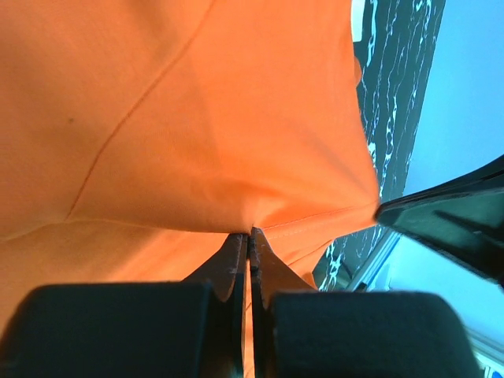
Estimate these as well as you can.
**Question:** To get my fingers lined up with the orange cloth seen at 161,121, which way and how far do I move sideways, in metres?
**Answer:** It's 0.03 m to the left.

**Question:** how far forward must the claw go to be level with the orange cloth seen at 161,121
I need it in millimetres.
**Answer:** Close to 14 mm.

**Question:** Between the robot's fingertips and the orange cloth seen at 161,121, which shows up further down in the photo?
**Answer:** The robot's fingertips are further down in the photo.

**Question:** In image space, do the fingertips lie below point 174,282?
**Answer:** No.

